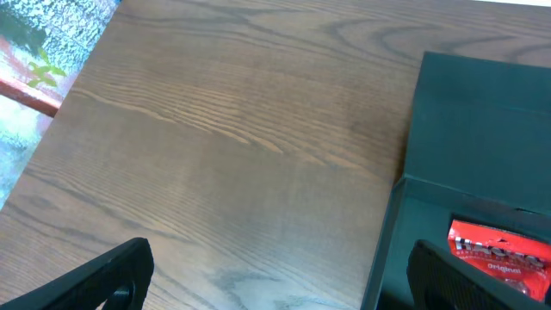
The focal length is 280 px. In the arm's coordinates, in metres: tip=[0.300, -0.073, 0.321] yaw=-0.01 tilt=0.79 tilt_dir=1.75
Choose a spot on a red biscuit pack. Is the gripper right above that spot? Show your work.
Red biscuit pack: at (511, 257)
Going straight down, the gripper lands at: (317, 249)
Gap right in the image ≈ 0.232 m
Gap up in the image ≈ -0.006 m
Image right, in the arm's axes = (cos(yaw), sin(yaw)) = (cos(-0.01), sin(-0.01)) = (1.000, -0.010)
Image up, in the arm's axes = (-sin(yaw), cos(yaw)) = (0.010, 1.000)
Move = gap right × image right + gap up × image up = 0.232 × (1.000, -0.010) + (-0.006) × (0.010, 1.000) = (0.232, -0.008) m
Goal = tip + move = (0.300, -0.073) + (0.232, -0.008) = (0.532, -0.081) m
Distance to move = √(0.232² + (-0.008)²) = 0.232 m
Lined up (within 0.02 m)? 0.232 ≥ 0.02, so no
